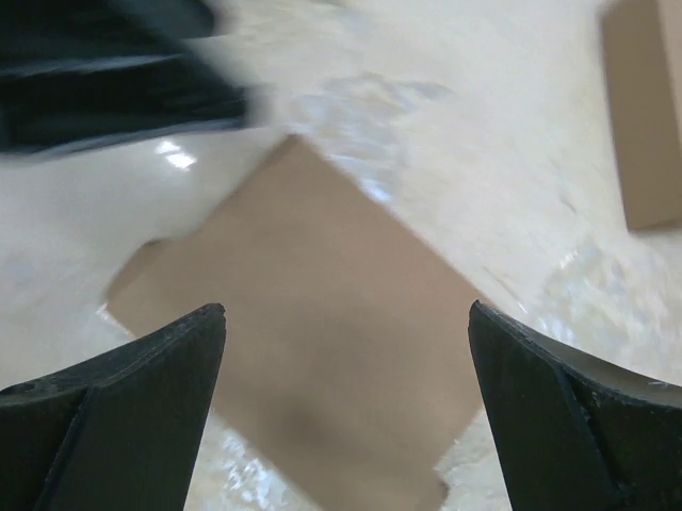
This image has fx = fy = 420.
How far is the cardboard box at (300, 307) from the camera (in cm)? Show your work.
Physical size ≈ 17.5 cm
Endpoints: (208, 221), (448, 446)
Size in the image = √((448 − 208)² + (446 − 221)²) = 329 px
Depth = focal length × physical size / size in the image = 420 × 17.5 / 329 = 22.3 cm
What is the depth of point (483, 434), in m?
0.280
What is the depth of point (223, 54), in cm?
29.7
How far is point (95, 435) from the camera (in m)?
0.073
